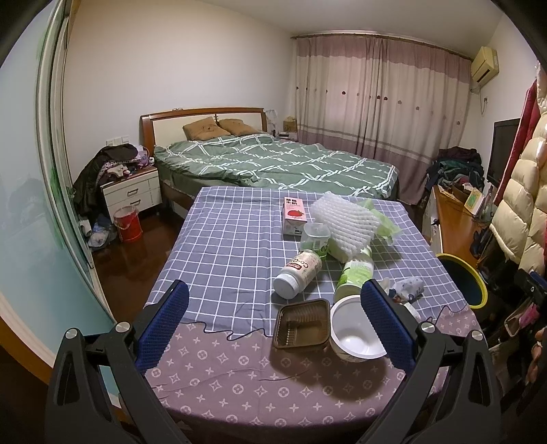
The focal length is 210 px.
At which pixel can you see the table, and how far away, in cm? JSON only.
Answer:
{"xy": [219, 369], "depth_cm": 20.5}

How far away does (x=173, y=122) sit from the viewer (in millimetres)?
1980

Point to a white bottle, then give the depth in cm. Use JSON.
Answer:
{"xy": [297, 273], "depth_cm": 30.3}

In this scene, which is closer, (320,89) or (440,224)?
(440,224)

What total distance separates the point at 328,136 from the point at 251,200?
10.023ft

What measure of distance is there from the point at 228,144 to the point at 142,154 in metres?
0.928

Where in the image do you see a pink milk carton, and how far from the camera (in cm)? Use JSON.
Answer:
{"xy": [294, 215], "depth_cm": 46.2}

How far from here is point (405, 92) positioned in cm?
208.7

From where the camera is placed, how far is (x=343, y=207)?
38.3 centimetres

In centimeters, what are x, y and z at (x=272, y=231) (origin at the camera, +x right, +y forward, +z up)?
(0.3, 47.8, -1.4)

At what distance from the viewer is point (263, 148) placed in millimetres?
2174

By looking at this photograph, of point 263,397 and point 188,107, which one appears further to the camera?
point 188,107

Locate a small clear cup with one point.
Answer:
[315, 239]

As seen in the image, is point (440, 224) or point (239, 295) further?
point (440, 224)

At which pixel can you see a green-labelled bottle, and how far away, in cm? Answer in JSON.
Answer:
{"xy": [354, 273], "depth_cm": 28.7}

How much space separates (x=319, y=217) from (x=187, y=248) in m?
0.272

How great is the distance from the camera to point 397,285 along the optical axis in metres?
0.296

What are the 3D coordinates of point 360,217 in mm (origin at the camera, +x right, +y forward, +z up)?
(159, 351, 15)

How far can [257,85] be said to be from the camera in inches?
106.88

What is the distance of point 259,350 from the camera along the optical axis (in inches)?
9.20

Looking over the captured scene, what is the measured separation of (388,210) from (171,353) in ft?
2.157

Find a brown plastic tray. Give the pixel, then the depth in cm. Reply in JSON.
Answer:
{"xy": [303, 324], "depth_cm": 26.1}

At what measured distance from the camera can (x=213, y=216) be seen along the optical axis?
0.524m
